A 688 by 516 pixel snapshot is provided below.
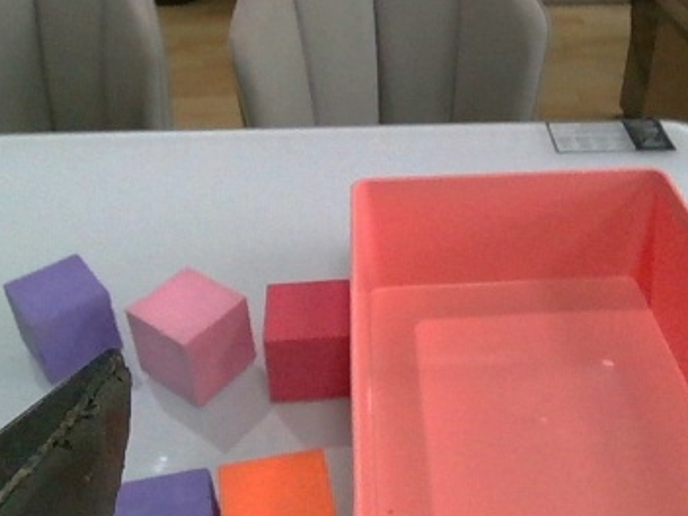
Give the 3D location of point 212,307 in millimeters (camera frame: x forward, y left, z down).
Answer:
(554, 92, 34)

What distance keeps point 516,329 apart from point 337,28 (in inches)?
24.23

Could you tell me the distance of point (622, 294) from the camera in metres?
0.632

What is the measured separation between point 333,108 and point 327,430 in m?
0.665

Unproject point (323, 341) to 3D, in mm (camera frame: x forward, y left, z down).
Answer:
(529, 13, 55)

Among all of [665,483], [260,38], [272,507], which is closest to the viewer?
[272,507]

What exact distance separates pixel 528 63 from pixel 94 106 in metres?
0.653

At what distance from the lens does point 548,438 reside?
0.520 metres

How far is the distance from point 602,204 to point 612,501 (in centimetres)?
23.5

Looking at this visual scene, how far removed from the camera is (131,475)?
0.522 metres

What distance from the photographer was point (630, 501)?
477mm

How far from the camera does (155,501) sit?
426 millimetres

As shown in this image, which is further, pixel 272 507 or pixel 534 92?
pixel 534 92

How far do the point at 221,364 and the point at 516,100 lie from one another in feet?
2.220

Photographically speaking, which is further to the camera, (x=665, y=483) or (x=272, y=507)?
(x=665, y=483)

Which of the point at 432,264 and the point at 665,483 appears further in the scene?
the point at 432,264

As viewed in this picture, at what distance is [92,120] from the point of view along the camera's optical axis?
1.213 meters

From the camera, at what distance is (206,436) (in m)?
0.545

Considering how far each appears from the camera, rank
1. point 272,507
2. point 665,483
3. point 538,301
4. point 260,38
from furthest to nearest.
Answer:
1. point 260,38
2. point 538,301
3. point 665,483
4. point 272,507

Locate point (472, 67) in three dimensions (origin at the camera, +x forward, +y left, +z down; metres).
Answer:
(1.092, -0.183, -0.273)

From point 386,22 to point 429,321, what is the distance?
1.969ft

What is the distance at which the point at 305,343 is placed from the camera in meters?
0.529

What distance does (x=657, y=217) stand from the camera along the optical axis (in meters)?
0.598
